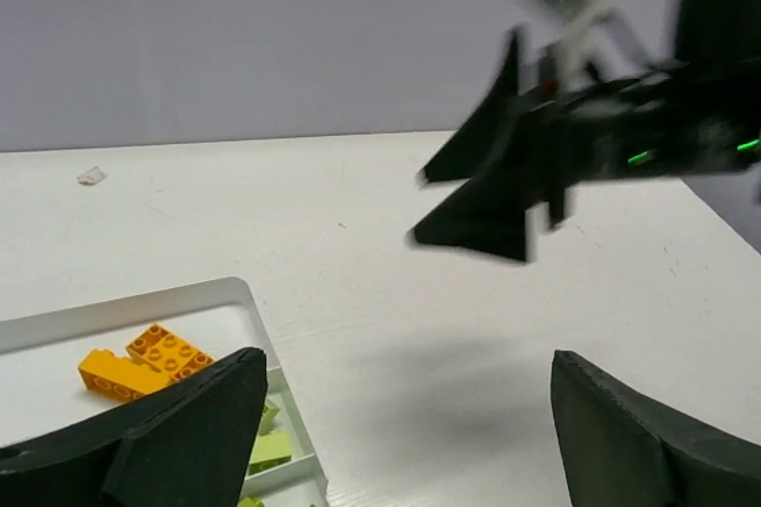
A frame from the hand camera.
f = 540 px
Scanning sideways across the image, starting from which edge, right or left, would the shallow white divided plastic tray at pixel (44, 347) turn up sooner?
left
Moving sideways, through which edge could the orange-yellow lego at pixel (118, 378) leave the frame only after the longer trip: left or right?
right
